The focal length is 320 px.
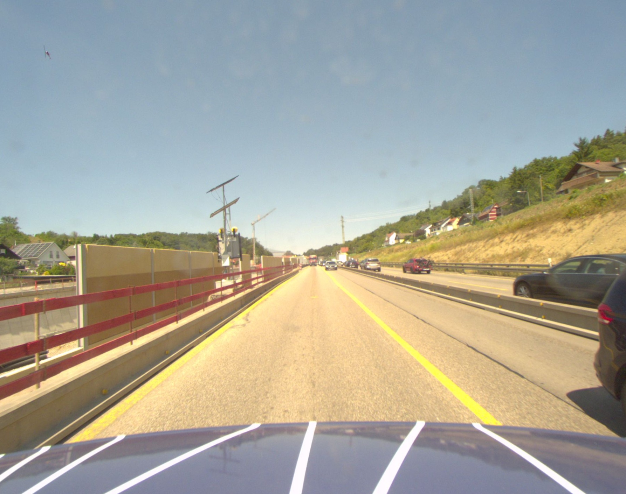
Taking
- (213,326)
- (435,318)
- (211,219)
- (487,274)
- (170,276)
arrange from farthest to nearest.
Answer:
1. (487,274)
2. (170,276)
3. (211,219)
4. (435,318)
5. (213,326)

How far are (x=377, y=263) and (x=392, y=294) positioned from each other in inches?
847

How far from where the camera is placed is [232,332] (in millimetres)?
7576

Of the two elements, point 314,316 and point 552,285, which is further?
point 314,316

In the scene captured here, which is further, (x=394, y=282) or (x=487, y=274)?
(x=487, y=274)

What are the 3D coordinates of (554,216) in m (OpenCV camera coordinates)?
(22.66, -2.80, 30.14)

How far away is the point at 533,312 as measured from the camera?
138 inches

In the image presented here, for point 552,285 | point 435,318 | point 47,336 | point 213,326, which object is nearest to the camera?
point 552,285

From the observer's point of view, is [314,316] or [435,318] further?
[314,316]

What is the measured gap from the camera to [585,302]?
296cm

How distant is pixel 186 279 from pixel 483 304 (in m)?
17.7

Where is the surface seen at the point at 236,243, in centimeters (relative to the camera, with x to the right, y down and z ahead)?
(-437, -17, 1829)

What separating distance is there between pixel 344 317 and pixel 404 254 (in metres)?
60.1

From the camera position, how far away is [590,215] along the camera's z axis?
25.8 metres

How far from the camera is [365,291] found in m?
15.9

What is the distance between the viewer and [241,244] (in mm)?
18202

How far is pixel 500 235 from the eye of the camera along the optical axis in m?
36.1

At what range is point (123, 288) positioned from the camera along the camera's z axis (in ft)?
45.9

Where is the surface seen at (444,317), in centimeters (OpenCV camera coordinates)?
(350, 189, 841)

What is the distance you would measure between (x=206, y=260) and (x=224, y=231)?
316 inches

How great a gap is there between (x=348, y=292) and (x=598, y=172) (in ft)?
252

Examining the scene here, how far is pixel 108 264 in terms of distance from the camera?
1309 centimetres

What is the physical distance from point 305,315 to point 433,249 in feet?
154
